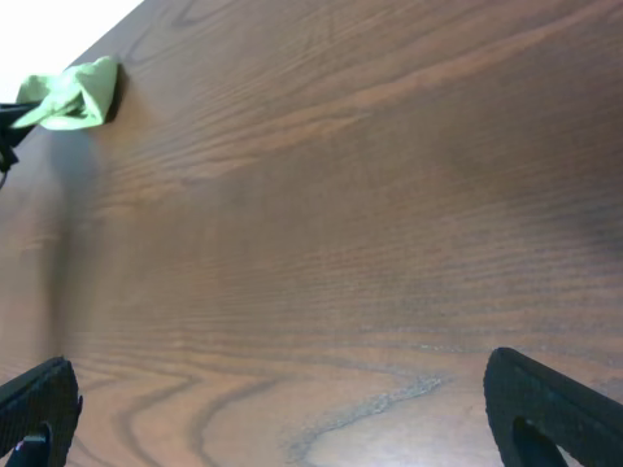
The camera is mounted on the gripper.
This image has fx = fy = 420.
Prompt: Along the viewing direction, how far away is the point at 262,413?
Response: 28.6 centimetres.

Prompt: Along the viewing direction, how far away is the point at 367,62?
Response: 31.8 centimetres.

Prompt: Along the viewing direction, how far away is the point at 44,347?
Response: 48.0 centimetres.

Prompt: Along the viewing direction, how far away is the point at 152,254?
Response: 40.4 centimetres.

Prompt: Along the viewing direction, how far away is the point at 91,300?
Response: 44.6 centimetres.

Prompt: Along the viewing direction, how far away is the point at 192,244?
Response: 37.4 centimetres.

